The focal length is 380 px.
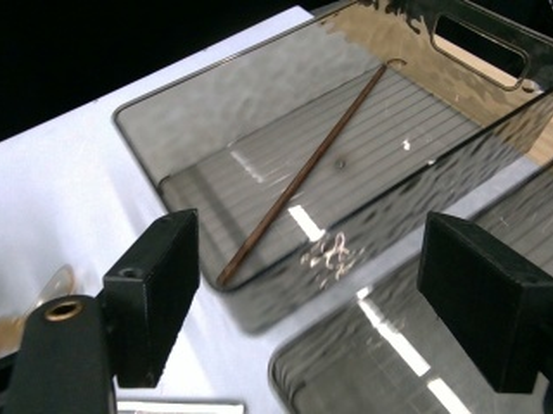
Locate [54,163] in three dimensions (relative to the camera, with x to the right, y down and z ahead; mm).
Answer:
(-197, -39, 330)

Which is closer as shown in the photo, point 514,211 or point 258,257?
point 514,211

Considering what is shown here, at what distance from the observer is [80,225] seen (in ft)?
0.949

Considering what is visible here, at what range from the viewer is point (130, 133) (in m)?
0.254

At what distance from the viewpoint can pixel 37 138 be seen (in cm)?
35.0

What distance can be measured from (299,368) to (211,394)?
0.066 metres

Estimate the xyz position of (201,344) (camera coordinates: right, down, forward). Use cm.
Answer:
(-4.6, 8.4, 22.8)

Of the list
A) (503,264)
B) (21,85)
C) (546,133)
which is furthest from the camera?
(21,85)

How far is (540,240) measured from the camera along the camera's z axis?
0.241 metres

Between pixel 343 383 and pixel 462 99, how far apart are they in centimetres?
24.5

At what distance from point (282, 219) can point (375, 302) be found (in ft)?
0.364

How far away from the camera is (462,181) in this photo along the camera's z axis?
240 mm

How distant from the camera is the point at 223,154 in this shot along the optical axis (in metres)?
0.313

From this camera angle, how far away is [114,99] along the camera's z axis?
1.219 feet

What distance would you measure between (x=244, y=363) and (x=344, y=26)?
0.262 m

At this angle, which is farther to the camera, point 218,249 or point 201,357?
point 218,249

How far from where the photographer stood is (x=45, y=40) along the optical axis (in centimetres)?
46.0

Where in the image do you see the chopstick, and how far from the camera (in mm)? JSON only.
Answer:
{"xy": [305, 173], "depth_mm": 290}
